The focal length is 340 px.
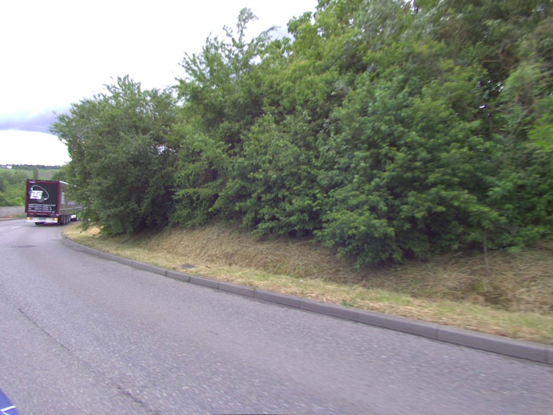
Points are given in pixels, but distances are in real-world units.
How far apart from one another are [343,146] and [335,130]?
0.57 meters

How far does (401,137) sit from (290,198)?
2928 millimetres

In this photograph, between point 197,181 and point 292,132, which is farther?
point 197,181

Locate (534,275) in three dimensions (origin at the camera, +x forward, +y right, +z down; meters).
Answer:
(5.26, 3.71, 0.96)

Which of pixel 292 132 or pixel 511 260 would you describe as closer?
pixel 511 260

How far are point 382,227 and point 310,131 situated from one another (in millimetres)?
3173

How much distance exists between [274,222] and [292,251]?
171cm

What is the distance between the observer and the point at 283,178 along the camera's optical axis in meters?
8.46

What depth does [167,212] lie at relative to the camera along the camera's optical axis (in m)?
12.9

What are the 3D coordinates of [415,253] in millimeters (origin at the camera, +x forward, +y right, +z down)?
(6574, 2567, 829)

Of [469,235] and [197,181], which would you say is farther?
[197,181]

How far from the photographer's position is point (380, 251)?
6346 millimetres

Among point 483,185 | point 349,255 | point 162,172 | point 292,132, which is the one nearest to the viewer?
point 483,185

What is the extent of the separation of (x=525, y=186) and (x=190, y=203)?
1001cm

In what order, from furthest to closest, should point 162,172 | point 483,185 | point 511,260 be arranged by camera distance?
point 162,172, point 483,185, point 511,260

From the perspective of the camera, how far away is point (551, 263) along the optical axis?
537 centimetres

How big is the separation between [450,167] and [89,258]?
10745 millimetres

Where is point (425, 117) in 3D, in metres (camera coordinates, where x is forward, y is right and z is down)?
(6.15, 2.56, -1.51)

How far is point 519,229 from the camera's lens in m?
5.86

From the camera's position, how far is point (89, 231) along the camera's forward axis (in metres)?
21.0

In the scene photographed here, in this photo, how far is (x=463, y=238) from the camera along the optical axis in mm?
6185

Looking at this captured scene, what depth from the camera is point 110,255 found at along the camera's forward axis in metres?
10.7

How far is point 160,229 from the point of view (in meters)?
13.5
